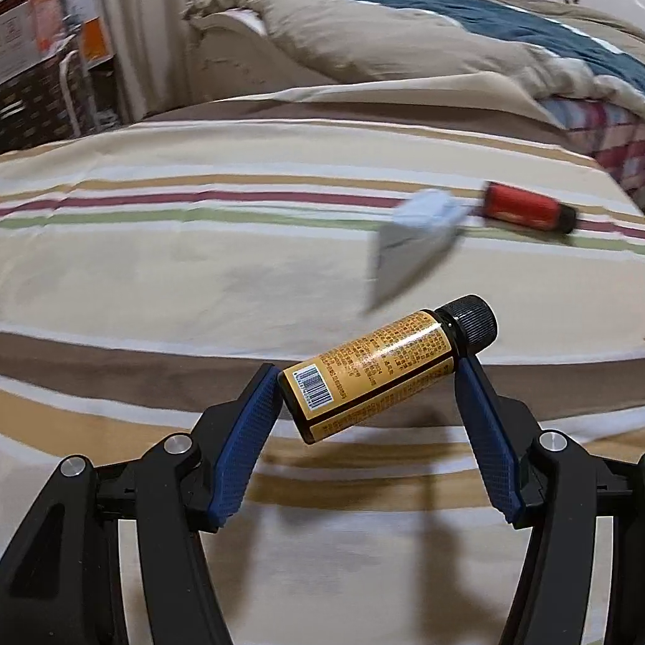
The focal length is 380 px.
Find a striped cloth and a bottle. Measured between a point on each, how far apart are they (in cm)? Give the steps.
Striped cloth: at (76, 297), depth ~ 16.9 cm
Bottle: at (339, 387), depth ~ 10.0 cm
Offset in the image plane ~ 15.5 cm
Depth offset = 16.9 - 10.0 = 6.9 cm
Straight-line distance = sqrt(offset in the image plane**2 + depth offset**2) = sqrt(15.5**2 + 6.9**2) = 17.0 cm
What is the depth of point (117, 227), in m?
0.209
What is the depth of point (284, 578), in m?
0.099
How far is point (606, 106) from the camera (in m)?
0.614
